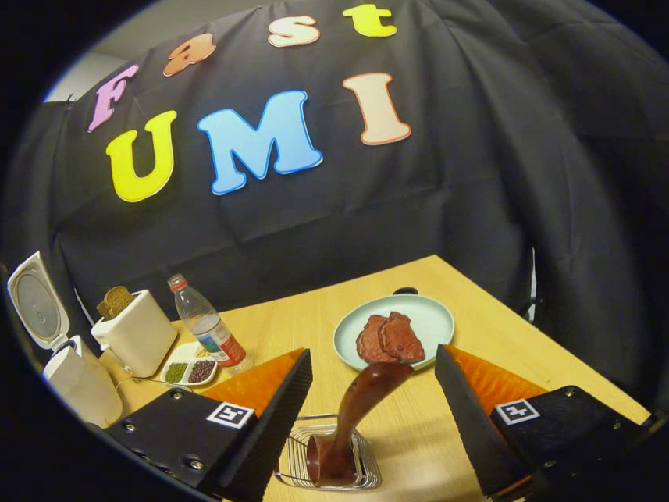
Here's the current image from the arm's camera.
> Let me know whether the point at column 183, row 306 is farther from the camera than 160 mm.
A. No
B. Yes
B
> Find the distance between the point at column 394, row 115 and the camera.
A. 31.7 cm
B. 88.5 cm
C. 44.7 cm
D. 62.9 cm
D
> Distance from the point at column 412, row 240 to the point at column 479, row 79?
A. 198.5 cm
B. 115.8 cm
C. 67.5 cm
C
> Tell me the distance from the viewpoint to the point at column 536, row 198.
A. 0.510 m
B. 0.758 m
A
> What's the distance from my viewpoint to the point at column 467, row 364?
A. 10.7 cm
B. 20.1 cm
A
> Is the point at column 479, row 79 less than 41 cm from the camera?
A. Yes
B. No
B
